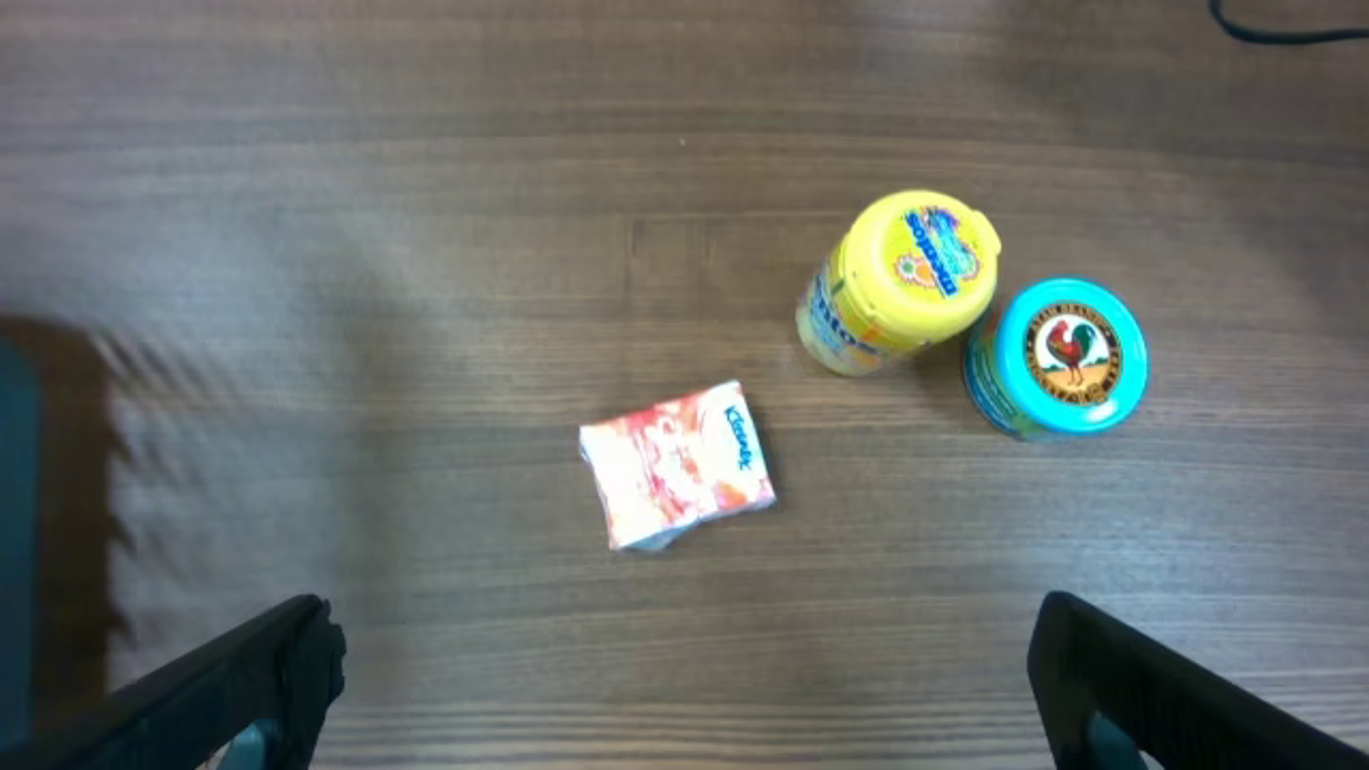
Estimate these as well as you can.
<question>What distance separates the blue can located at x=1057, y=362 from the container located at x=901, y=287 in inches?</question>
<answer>4.6</answer>
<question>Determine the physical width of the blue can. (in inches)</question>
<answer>3.1</answer>
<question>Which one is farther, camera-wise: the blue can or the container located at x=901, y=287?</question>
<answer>blue can</answer>
